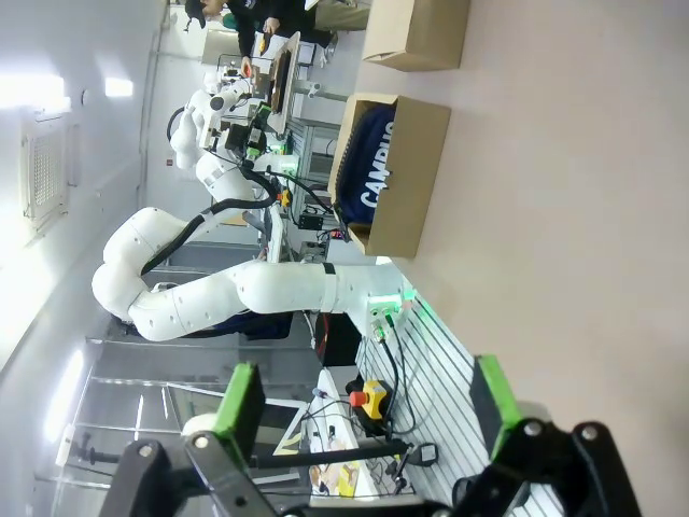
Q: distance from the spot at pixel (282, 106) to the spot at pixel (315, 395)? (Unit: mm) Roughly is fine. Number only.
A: 1628
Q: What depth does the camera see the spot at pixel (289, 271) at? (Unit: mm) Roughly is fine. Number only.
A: 830
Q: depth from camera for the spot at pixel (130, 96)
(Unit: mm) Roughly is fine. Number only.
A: 3933
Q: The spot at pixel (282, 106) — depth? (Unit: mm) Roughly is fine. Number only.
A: 2077
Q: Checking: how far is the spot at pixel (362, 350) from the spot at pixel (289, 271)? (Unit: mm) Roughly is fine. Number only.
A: 418
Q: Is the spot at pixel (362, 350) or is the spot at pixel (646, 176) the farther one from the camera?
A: spot at pixel (362, 350)
